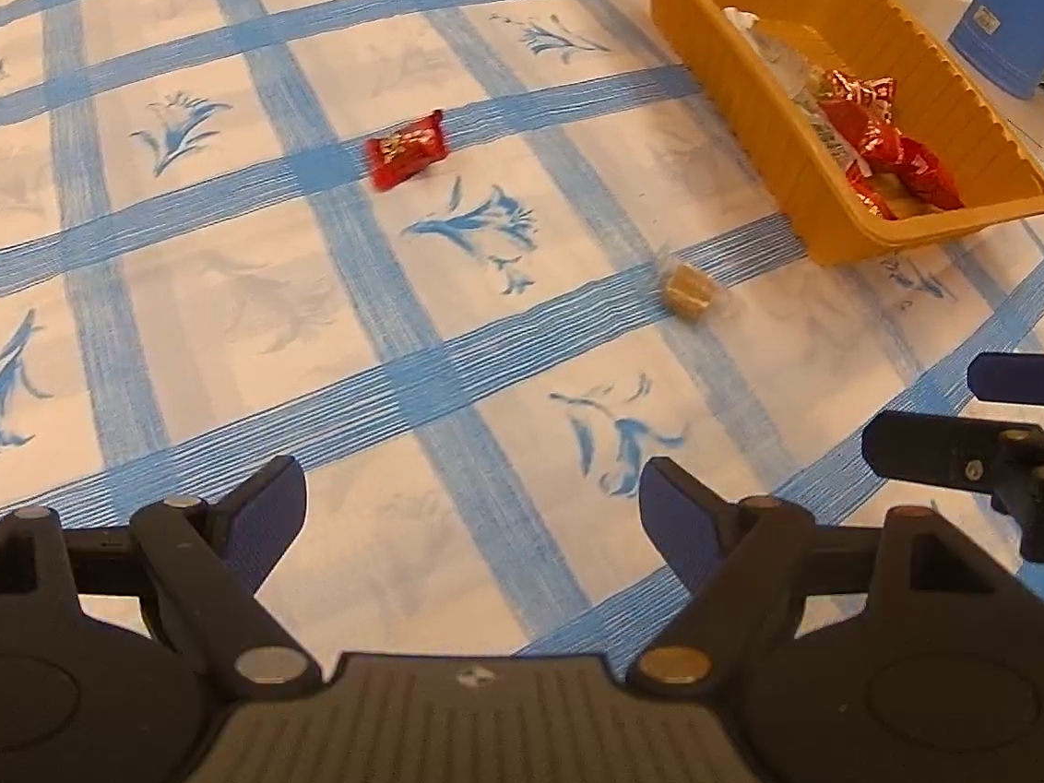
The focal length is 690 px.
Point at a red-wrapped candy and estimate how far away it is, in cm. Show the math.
Pixel: (409, 148)
Edges: (369, 167), (445, 136)
Size in pixels = √((445 − 369)² + (167 − 136)²) = 82 px
Actual size ≈ 3.7 cm
Distance = focal length × actual size ÷ size in pixels = 690 × 3.7 ÷ 82 = 31.1 cm
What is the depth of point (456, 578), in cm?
22.1
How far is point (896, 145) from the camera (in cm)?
35.4
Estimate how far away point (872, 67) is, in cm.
42.4
